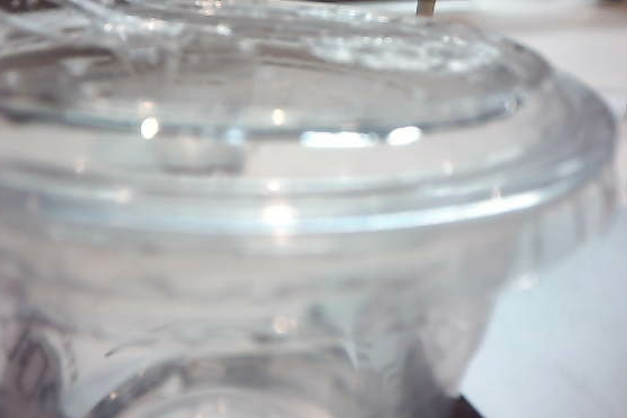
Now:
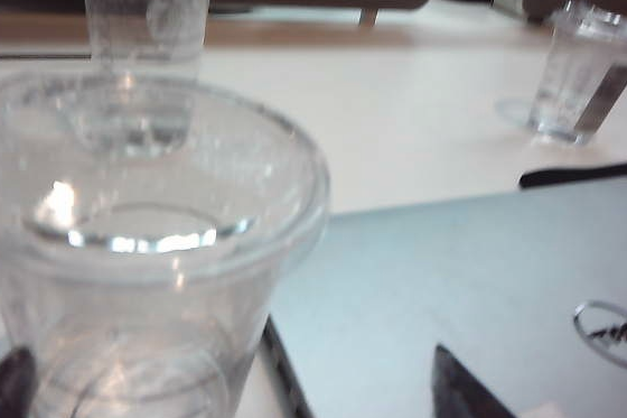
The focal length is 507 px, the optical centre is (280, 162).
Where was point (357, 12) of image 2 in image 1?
[413, 3]
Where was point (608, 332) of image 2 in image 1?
out of view
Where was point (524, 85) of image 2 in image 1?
[613, 71]
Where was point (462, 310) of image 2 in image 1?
[601, 375]
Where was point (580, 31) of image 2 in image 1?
out of view
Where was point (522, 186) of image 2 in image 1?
out of view
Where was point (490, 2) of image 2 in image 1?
out of view
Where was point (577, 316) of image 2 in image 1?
out of view
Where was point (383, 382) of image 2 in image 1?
out of view
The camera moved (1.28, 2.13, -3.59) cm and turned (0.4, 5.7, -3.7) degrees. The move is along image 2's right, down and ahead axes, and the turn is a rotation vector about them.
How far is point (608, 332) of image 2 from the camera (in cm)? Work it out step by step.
Match in image 1: out of view, so can't triangulate
Estimated depth ≈ 25.3 cm
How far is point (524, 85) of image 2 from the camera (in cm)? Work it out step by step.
Match in image 1: (613, 71)
Lens distortion: small
Without the rotation = (613, 71) rotated by (-0.4, -5.7, 3.7) degrees = (549, 99)
Disparity in x = 549 − 524 = 25 px
Pixels from centre = 549 − 280 = 269 px
Depth = (focal length × move right − pixels from centre × move ahead) ÷ disparity = (507 × 1.28 − 269 × (-3.59)) ÷ 25 = (648.96 − (-965.71)) ÷ 25 = 1614.67 ÷ 25 = 64.6 cm
